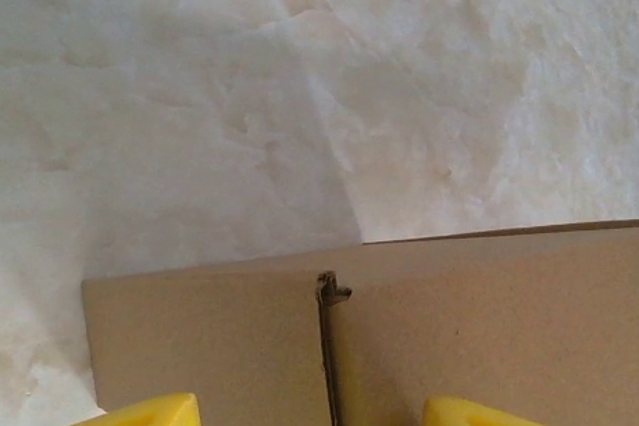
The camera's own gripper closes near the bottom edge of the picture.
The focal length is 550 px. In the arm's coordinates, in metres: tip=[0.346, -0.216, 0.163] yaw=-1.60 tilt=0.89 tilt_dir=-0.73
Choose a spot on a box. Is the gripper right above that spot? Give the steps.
Box: pixel (573, 329)
Going straight down, the gripper lands at: (68, 367)
Gap right in the image ≈ 0.076 m
Gap up in the image ≈ 0.015 m
Image right, in the arm's axes = (cos(yaw), sin(yaw)) = (cos(-1.60), sin(-1.60)) = (-0.029, -1.000)
Image up, in the arm's axes = (-sin(yaw), cos(yaw)) = (1.000, -0.029)
Move = gap right × image right + gap up × image up = 0.076 × (-0.029, -1.000) + 0.015 × (1.000, -0.029) = (0.013, -0.076) m
Target = tip + move = (0.346, -0.216) + (0.013, -0.076) = (0.359, -0.292) m
Length of the move = √(0.013² + (-0.076)²) = 0.077 m
Lined up (within 0.02 m)? 0.077 ≥ 0.02, so no
